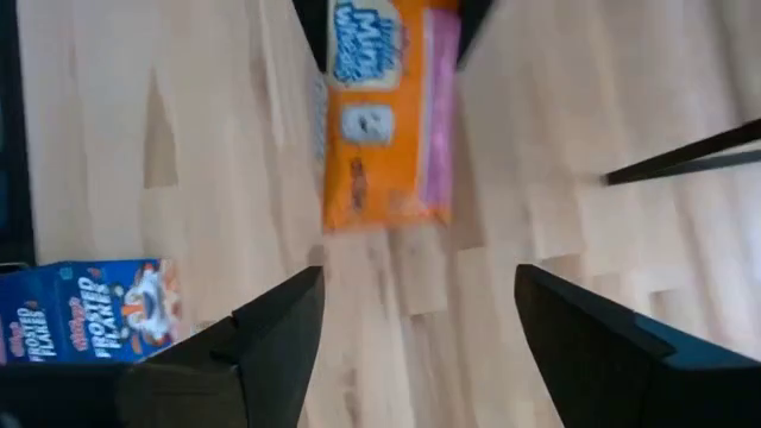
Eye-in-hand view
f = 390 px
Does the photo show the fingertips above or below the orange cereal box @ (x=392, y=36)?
Below
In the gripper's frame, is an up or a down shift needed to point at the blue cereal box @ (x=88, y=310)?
Down
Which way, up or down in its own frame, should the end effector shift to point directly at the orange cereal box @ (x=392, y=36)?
Up
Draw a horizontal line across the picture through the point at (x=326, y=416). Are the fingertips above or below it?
Above
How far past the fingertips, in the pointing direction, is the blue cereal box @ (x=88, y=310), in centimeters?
11.0 centimeters
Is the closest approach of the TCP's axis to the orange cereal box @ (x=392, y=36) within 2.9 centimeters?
No
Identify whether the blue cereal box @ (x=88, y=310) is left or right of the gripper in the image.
Left
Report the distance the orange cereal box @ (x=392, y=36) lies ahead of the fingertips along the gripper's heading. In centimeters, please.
1.2 centimeters
